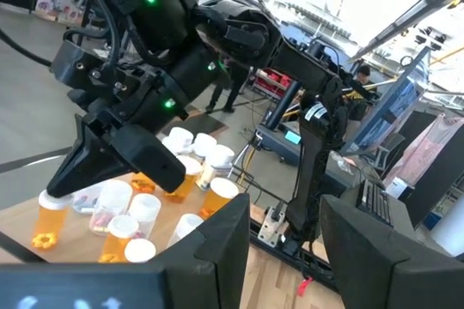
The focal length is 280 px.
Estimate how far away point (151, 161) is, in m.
0.220
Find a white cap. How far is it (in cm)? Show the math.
Location: (139, 249)
Opposite edges: (125, 250), (155, 250)
Apparent size = 155 - 125 = 30 px
Physical size ≈ 2.7 cm
Depth = focal length * physical size / apparent size = 280 * 2.7 / 30 = 25.2 cm
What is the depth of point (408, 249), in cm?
6.3
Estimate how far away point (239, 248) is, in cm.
8.0
